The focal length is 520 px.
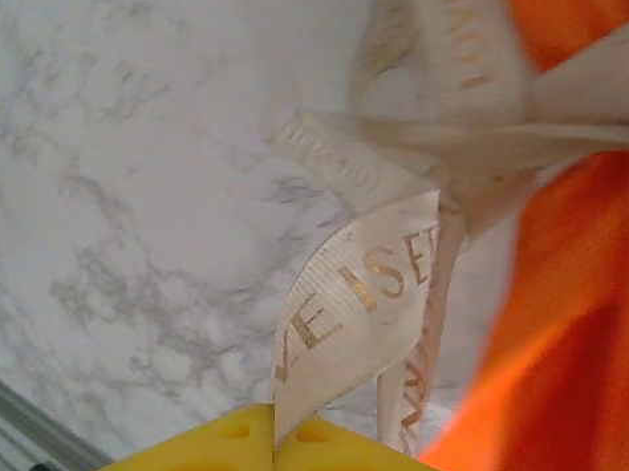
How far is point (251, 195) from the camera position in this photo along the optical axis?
280mm

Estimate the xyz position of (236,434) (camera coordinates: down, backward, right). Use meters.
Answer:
(0.031, -0.080, -0.012)

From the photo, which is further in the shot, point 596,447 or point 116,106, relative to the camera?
point 116,106

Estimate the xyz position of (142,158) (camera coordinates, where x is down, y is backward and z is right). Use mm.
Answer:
(-50, -333, -112)

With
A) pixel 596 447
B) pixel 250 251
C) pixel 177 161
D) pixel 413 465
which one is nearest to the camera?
pixel 413 465

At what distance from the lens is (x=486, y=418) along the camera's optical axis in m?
0.144

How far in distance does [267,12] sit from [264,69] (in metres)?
0.028

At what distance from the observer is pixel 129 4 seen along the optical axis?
12.99 inches

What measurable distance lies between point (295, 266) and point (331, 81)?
92mm

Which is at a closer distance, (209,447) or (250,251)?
(209,447)

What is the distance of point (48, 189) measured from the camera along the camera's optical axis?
1.335ft

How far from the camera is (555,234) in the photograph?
0.137 m

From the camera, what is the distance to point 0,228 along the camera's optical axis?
465mm

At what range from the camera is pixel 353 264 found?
9.1 centimetres

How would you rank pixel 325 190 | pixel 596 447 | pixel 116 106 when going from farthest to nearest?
1. pixel 116 106
2. pixel 325 190
3. pixel 596 447

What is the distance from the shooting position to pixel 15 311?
0.457 m

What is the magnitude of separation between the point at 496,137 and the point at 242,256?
0.163m

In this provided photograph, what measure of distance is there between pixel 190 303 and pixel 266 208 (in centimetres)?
8.5

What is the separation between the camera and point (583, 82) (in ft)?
0.458

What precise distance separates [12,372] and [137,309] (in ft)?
0.720

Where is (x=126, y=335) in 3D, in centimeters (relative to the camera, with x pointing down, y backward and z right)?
(7.0, -35.7, -13.2)

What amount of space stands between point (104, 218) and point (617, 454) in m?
0.329

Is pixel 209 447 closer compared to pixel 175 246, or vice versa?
pixel 209 447
